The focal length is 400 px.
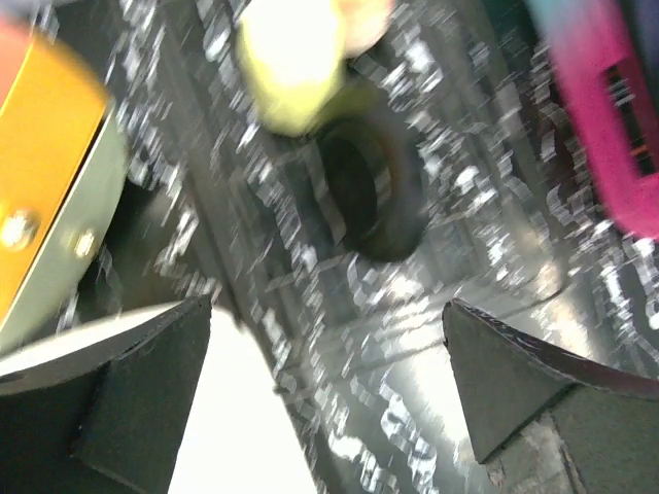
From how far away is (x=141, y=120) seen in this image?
1.318 feet

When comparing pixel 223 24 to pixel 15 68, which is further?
pixel 223 24

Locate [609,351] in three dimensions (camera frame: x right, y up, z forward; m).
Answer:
(0.286, -0.104, 0.409)

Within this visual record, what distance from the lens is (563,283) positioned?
410 mm

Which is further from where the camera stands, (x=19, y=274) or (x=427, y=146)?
(x=427, y=146)

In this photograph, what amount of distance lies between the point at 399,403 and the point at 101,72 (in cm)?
44.9

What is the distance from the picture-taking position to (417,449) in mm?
397

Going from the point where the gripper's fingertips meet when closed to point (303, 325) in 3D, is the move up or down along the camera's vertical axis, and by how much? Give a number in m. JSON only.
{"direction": "down", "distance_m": 0.055}

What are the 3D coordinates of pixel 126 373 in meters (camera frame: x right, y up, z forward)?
(-0.044, -0.026, 0.086)

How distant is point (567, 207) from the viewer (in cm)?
41.4

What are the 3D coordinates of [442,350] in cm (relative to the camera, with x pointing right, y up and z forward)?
(11.2, -10.0, 40.3)

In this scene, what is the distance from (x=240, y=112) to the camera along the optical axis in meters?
0.406

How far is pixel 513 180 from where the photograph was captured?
41.3 cm

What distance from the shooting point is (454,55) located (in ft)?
1.368

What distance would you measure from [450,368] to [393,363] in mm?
58

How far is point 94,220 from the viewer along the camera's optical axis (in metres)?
0.342

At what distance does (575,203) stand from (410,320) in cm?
21.2

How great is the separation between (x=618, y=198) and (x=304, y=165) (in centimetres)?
30.9

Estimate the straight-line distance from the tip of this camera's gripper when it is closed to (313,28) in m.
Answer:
0.215

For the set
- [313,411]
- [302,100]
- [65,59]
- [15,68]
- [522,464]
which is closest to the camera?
[522,464]

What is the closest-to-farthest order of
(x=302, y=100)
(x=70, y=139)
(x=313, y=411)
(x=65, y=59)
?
(x=65, y=59)
(x=70, y=139)
(x=302, y=100)
(x=313, y=411)

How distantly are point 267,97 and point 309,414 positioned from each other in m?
0.299

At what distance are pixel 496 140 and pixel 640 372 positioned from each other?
281mm

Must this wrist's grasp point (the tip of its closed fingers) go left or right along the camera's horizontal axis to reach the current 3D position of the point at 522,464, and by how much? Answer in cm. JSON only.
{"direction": "right", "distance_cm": 4.4}

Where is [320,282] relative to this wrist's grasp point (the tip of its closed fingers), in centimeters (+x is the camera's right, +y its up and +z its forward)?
(-0.8, -1.2, 25.2)

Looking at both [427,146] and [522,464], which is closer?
[522,464]

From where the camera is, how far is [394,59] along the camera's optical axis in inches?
16.31
